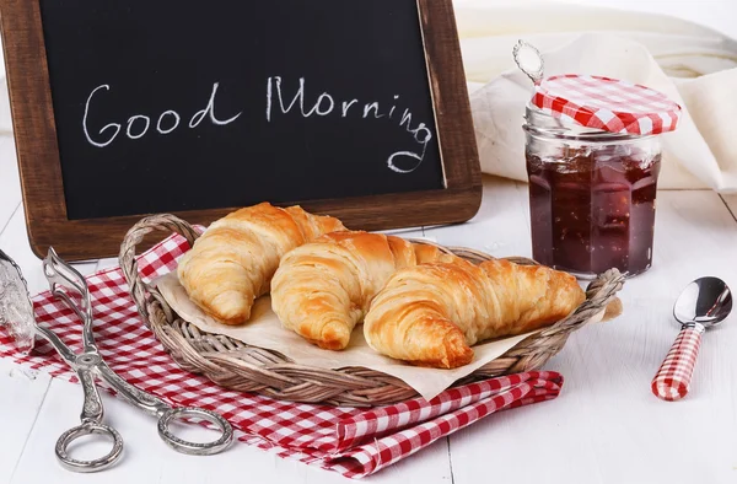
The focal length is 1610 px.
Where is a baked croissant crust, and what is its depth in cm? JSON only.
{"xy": [464, 308], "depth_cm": 81.0}
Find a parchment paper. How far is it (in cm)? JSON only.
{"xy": [319, 356], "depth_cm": 81.3}
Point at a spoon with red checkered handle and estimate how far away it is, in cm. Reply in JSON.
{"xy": [688, 342], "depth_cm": 85.3}
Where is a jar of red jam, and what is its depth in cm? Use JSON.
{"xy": [595, 173], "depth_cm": 92.9}
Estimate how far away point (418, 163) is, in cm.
107.2
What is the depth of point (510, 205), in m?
1.12
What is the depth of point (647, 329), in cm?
89.9
